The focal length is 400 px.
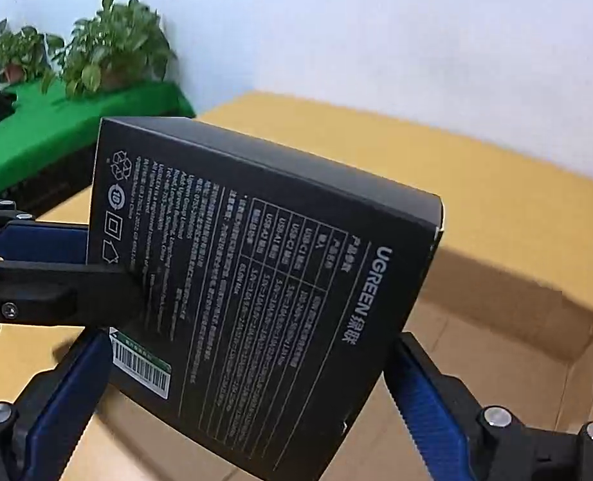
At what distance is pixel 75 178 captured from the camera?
125.3cm

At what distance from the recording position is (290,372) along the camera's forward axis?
10.9 cm

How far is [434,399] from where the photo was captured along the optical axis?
89 millimetres

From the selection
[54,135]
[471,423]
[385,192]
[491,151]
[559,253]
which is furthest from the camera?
[54,135]

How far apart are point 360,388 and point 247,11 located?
1.113m

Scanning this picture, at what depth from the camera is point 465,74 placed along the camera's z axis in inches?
30.23

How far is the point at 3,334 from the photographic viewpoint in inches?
16.44

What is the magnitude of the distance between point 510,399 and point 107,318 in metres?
0.401

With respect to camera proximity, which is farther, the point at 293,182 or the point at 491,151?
the point at 491,151

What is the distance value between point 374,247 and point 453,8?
84.3 cm

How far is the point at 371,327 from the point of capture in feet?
0.326

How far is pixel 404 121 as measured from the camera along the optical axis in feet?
2.988

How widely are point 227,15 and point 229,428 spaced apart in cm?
116.3

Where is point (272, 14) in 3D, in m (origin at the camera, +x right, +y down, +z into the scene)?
(-0.050, -0.608, 0.939)

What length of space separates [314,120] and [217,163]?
0.861 meters

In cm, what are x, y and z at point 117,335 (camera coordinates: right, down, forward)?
(-6.2, 3.4, 12.5)

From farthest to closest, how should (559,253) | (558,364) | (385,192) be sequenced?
(559,253), (558,364), (385,192)

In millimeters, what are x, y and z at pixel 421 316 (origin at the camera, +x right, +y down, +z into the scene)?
(149, 90, 446)

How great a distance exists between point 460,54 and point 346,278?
85.1 cm

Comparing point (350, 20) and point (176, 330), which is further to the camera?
point (350, 20)

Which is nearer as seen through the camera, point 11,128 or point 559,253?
point 559,253

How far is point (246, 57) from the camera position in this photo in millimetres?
1069

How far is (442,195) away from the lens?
651 millimetres
